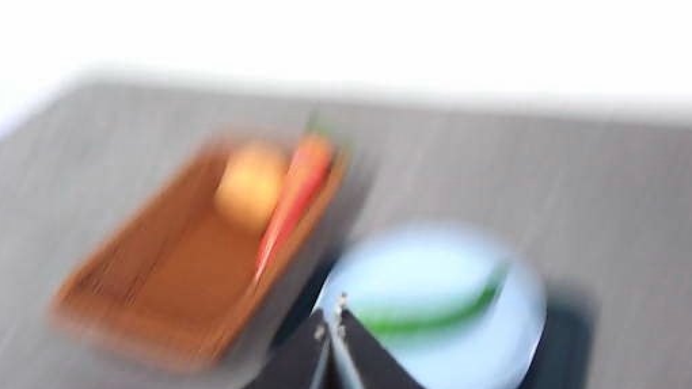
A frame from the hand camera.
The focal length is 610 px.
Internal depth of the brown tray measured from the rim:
53 millimetres
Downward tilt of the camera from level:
38°
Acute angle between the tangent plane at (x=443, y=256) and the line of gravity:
61°
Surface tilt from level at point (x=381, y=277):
28°
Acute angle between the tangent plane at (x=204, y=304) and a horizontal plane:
1°
